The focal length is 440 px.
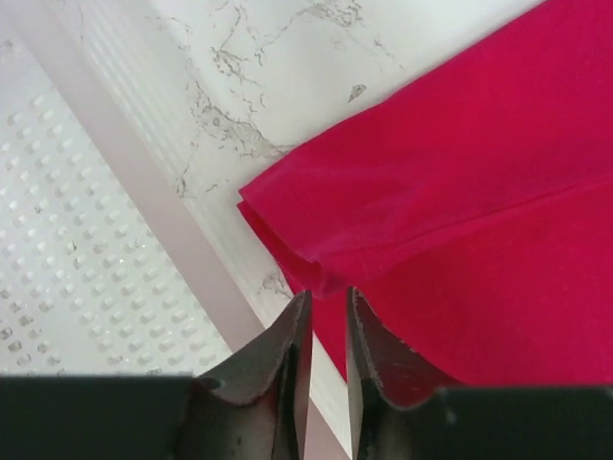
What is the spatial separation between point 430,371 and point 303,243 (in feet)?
0.532

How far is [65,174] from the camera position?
0.256 meters

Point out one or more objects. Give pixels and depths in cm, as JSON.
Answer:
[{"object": "white perforated plastic basket", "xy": [46, 256], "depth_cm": 25.9}]

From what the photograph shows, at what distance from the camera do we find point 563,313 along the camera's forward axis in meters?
0.225

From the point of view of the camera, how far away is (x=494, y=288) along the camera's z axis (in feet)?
0.753

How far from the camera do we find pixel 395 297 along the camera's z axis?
0.239m

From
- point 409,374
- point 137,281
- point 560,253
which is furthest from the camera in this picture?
point 137,281

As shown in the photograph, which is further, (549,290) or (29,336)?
(29,336)

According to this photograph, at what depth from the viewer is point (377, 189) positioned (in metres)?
0.234

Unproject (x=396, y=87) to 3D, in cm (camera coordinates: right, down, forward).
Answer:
(4.8, -7.5, 23.2)

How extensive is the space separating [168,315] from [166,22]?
0.161 meters

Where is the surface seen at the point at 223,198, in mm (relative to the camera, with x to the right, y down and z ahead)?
(-46, -17, 247)

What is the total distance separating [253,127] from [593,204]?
186 millimetres

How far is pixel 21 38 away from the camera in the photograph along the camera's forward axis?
0.831ft

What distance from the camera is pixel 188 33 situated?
24.4 cm

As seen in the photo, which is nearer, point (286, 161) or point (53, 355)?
point (286, 161)

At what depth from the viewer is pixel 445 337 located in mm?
236

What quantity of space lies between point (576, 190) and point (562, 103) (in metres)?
0.046
